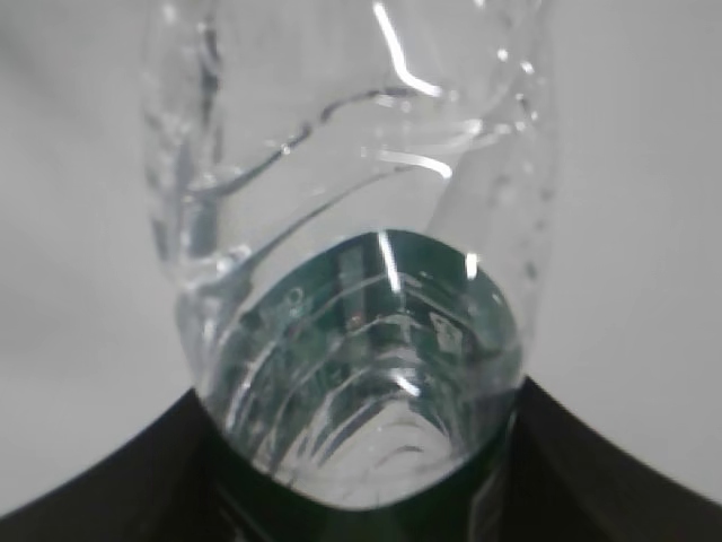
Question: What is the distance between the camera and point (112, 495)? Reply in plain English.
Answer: Maybe 0.068 m.

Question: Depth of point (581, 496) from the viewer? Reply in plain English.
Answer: That's 0.067 m.

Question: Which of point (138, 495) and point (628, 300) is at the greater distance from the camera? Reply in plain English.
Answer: point (628, 300)

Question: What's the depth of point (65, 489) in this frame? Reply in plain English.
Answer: 0.070 m.

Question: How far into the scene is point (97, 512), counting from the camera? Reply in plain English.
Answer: Maybe 0.064 m.

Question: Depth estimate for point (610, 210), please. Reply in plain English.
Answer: 0.312 m, roughly.

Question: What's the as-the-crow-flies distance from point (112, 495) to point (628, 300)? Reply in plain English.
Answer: ~0.309 m

